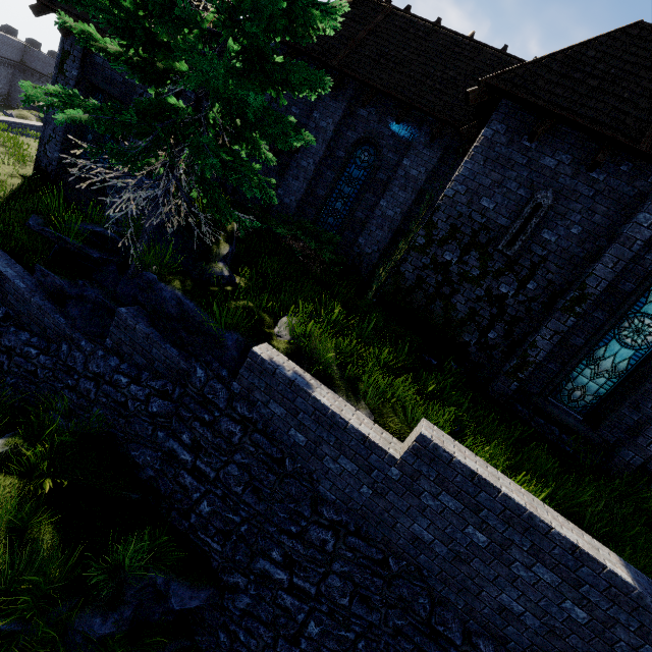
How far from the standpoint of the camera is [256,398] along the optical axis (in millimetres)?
5785

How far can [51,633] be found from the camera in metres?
4.20

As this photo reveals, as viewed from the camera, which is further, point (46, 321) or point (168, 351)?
point (46, 321)

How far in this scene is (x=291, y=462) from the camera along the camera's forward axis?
5691 millimetres

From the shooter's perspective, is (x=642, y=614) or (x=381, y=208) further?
(x=381, y=208)

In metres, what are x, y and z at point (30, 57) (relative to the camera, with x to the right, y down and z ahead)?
(-43.35, -39.32, 47.75)

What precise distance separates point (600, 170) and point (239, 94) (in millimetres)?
7725

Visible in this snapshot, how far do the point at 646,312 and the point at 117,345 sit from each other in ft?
38.0

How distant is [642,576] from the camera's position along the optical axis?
14.7 ft

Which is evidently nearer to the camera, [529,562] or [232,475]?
[529,562]

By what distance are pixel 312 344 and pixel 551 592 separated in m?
5.28

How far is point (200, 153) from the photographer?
5.60 meters

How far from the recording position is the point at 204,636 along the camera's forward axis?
6133 mm

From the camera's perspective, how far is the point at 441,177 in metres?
11.0

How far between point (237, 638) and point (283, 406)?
4.47m

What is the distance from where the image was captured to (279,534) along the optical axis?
5832 millimetres

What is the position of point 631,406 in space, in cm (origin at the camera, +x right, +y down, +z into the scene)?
(703, 187, 751)

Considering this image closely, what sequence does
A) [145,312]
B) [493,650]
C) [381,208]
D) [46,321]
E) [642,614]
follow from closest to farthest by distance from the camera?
[642,614] → [493,650] → [145,312] → [46,321] → [381,208]

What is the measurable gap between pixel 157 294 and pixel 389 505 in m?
5.85

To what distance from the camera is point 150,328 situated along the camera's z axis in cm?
661

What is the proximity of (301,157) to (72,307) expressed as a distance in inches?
359

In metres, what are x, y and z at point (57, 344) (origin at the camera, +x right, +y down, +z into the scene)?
(-6.16, 0.43, 7.48)

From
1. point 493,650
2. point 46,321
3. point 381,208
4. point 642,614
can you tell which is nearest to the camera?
point 642,614
